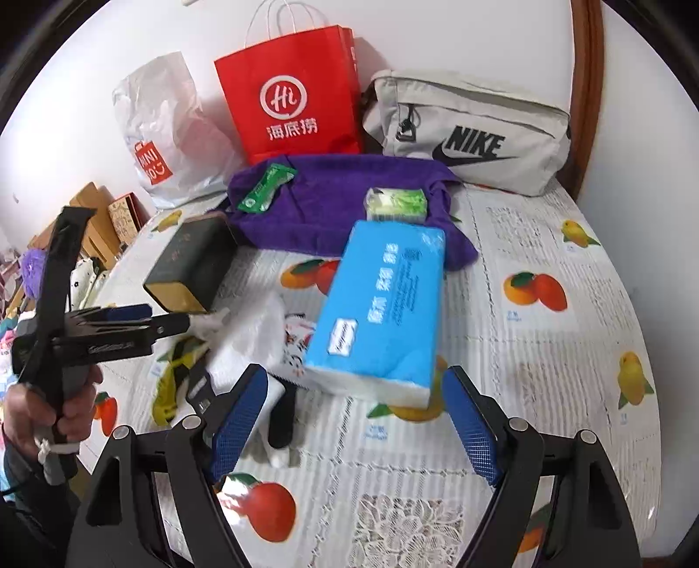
point (x=361, y=426) depth (inches): 7.6
point (x=342, y=301) depth estimate (inches): 7.8
depth at point (x=243, y=195) (inches): 15.8
camera depth of point (x=506, y=281) (inches): 10.2
camera range to point (x=130, y=350) (inches): 5.3
shallower of point (x=300, y=83) and point (x=552, y=331): point (x=552, y=331)
